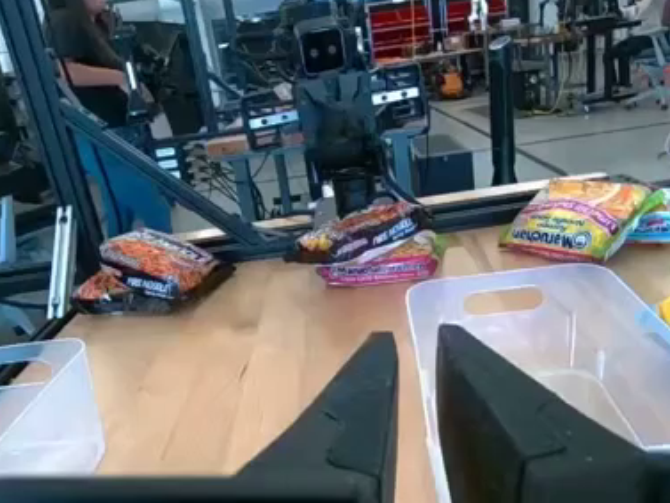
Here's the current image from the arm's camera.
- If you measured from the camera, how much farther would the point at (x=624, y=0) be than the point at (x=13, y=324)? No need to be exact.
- Behind the point at (x=13, y=324), at a greater camera distance, sits the point at (x=624, y=0), by 3.95 meters.
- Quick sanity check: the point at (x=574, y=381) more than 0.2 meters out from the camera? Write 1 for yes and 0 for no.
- 1
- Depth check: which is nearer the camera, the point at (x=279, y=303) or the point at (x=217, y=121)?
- Of the point at (x=279, y=303) and the point at (x=217, y=121), the camera is closer to the point at (x=279, y=303).
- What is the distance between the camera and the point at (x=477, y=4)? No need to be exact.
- The distance from the camera to the point at (x=477, y=4) is 4.64 meters.
